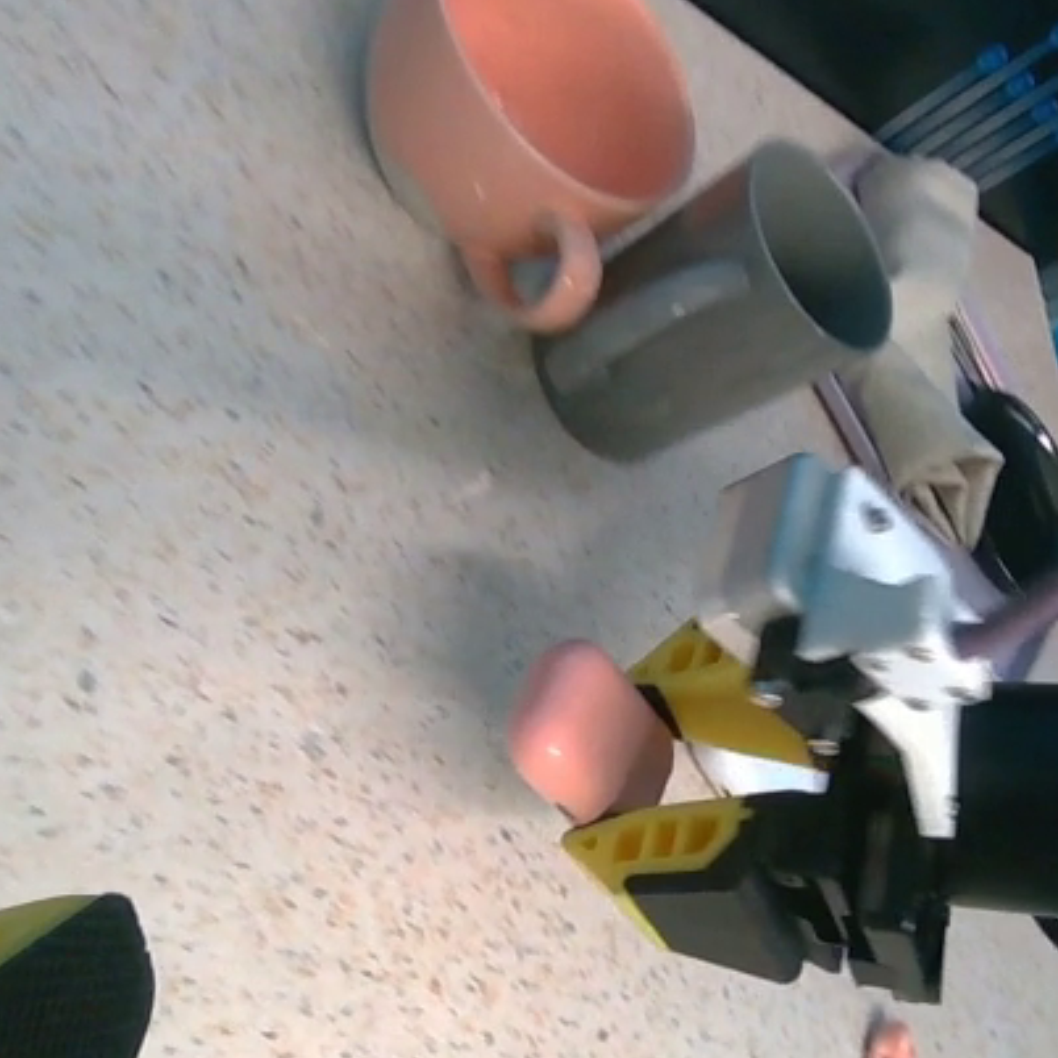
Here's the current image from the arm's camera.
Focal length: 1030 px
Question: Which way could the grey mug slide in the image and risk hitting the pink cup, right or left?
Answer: Left

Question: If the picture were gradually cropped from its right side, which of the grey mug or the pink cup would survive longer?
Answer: The pink cup

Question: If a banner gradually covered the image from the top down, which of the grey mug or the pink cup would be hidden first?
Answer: The pink cup

